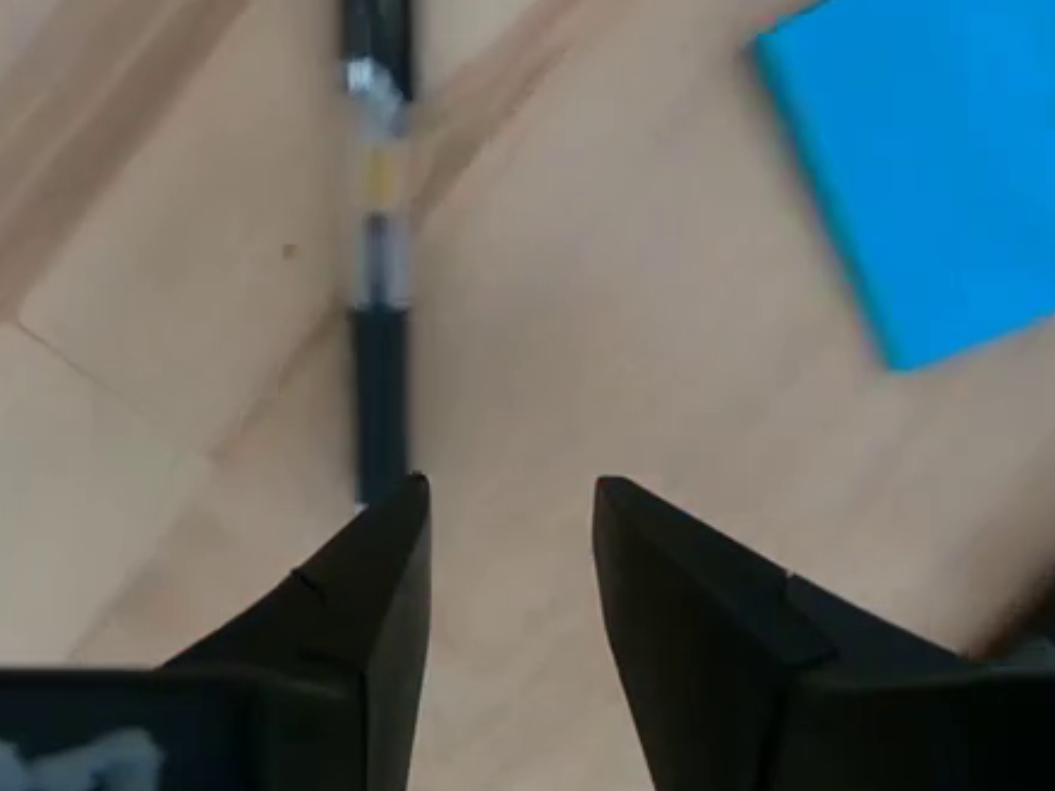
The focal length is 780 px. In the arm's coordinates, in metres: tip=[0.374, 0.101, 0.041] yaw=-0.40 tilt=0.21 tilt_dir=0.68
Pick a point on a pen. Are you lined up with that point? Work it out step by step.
Pen: at (375, 293)
Spot straight below the gripper: (461, 423)
Gap right in the image ≈ -0.018 m
Gap up in the image ≈ 0.027 m
Image right, in the arm's axes = (cos(yaw), sin(yaw)) = (cos(-0.40), sin(-0.40)) = (0.921, -0.389)
Image up, in the arm's axes = (-sin(yaw), cos(yaw)) = (0.389, 0.921)
Move = gap right · image right + gap up · image up = -0.018 · (0.921, -0.389) + 0.027 · (0.389, 0.921) = (-0.006, 0.032) m
New position = tip + move = (0.374, 0.101) + (-0.006, 0.032) = (0.368, 0.133) m
Length of the move = √((-0.006)² + 0.032²) = 0.033 m
Lined up (within 0.02 m)? 0.033 ≥ 0.02, so no
